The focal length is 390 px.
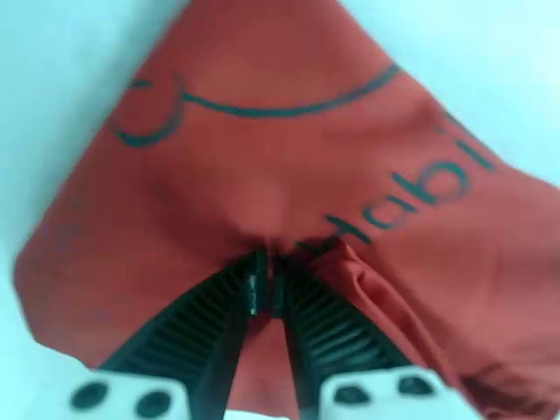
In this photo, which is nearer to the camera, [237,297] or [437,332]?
[237,297]

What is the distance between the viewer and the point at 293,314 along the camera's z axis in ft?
0.33

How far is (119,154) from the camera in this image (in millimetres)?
120

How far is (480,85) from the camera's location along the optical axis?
0.11 meters

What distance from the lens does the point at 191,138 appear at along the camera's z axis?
11.4 centimetres

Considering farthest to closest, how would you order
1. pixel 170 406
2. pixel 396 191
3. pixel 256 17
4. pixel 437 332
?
pixel 437 332 → pixel 396 191 → pixel 256 17 → pixel 170 406

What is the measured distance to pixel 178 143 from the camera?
0.377 feet

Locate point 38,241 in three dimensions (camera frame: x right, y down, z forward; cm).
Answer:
(-8.6, 1.1, 13.6)

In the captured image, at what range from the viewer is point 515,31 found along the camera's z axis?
0.349 ft

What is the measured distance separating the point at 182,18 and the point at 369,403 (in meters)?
0.10

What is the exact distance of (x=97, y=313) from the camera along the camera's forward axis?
0.478 feet

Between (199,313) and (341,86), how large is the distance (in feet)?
0.23

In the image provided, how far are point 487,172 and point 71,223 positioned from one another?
5.28 inches

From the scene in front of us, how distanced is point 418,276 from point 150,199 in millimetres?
92

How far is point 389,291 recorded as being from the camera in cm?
13.1

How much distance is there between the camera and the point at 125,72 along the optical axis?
0.12 metres

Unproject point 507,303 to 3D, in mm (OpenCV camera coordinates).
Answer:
(77, 33, 140)

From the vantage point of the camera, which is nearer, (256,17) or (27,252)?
(256,17)

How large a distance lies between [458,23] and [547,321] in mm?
108

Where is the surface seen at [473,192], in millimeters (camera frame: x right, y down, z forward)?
(57, -6, 122)

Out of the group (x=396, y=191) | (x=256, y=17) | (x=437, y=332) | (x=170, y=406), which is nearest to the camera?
(x=170, y=406)

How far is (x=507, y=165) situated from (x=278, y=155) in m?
0.07
